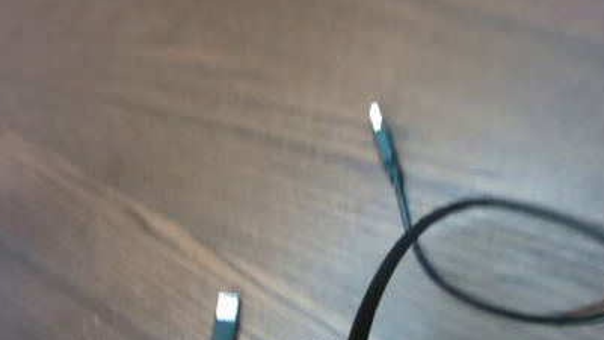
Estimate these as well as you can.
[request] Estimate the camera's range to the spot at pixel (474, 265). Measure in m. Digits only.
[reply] 0.278
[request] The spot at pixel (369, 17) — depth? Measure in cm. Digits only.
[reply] 33.2
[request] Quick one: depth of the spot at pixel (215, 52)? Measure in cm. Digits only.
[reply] 36.5
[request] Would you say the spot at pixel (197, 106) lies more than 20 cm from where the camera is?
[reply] yes
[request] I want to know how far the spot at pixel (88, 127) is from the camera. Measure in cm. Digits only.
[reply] 38.7
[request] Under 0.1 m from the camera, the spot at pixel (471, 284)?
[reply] no
